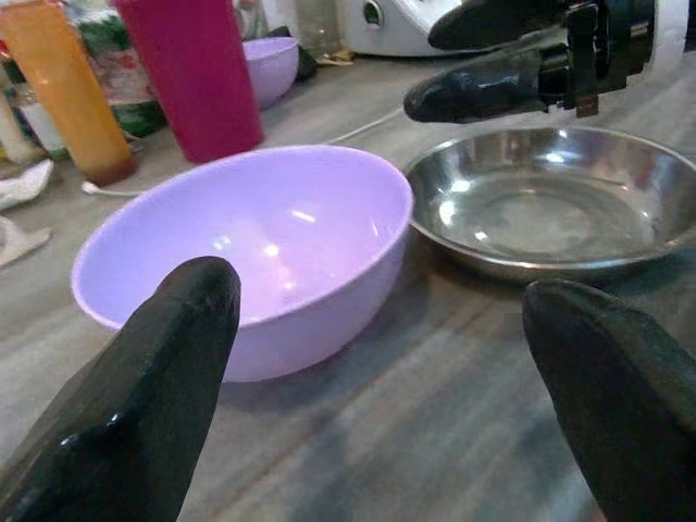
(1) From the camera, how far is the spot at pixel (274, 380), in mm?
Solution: 190 mm
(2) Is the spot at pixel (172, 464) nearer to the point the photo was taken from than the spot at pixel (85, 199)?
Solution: Yes
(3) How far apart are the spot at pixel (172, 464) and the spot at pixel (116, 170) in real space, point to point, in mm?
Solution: 411 mm
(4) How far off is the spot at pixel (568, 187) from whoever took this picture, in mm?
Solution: 256 mm
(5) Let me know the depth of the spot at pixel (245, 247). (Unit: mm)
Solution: 247 mm
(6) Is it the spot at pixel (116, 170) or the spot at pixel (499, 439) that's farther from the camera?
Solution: The spot at pixel (116, 170)
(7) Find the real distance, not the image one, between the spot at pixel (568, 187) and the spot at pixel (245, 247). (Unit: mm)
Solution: 190 mm
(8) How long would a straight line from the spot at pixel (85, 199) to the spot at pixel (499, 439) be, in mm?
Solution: 393 mm
